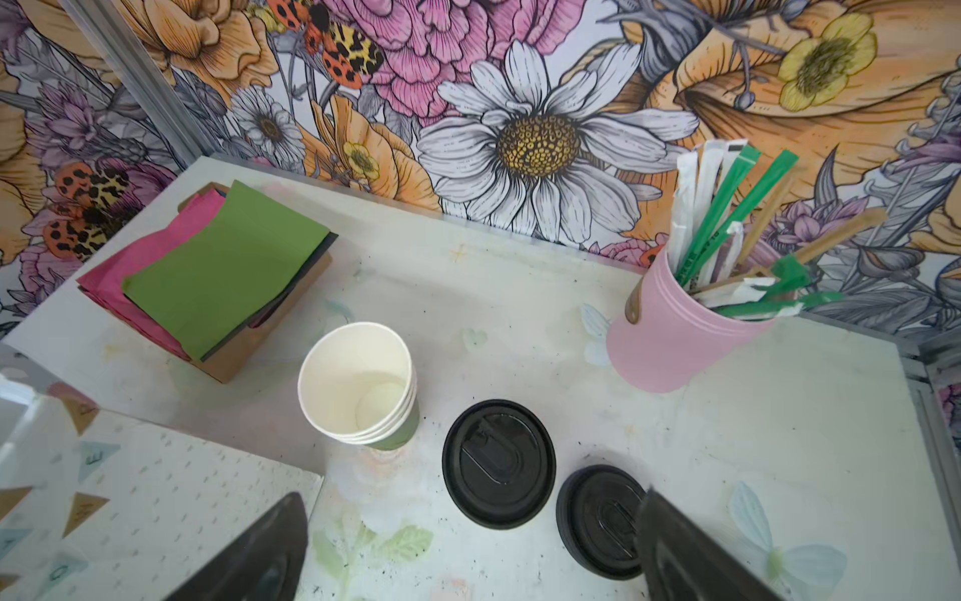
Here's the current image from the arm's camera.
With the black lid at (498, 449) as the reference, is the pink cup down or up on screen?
Up.
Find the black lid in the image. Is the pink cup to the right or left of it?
Right.
